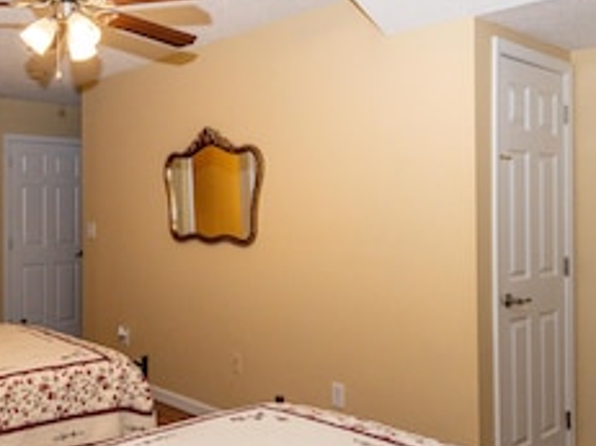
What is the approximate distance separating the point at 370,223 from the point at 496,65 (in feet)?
3.06

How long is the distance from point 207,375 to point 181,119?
5.46ft

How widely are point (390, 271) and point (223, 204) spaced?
123 centimetres

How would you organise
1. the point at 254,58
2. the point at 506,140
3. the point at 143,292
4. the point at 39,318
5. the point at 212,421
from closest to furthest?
the point at 212,421 → the point at 506,140 → the point at 254,58 → the point at 143,292 → the point at 39,318

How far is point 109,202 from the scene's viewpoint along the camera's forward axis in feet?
16.6

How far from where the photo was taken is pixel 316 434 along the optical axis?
81.8 inches

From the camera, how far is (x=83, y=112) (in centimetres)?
525

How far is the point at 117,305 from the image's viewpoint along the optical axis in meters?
4.99

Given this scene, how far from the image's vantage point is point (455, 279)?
315cm

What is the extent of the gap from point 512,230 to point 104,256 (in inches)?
120

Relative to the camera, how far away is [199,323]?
171 inches

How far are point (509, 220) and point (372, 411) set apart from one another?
1.15m

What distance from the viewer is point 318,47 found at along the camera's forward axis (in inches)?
145

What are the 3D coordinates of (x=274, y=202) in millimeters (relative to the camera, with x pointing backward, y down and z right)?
(-3918, -117, -153)

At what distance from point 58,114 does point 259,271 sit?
10.2ft

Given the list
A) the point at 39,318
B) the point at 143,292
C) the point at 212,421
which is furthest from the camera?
the point at 39,318

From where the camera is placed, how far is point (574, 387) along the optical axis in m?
3.66

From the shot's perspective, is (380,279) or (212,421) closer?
(212,421)

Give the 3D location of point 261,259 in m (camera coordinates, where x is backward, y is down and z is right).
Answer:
(-3.99, 0.21, -0.23)

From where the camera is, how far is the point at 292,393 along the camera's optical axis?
384 centimetres

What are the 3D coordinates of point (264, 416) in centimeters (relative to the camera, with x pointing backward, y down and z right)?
(-226, 64, -12)

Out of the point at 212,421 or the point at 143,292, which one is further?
the point at 143,292

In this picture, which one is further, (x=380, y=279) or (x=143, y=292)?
(x=143, y=292)
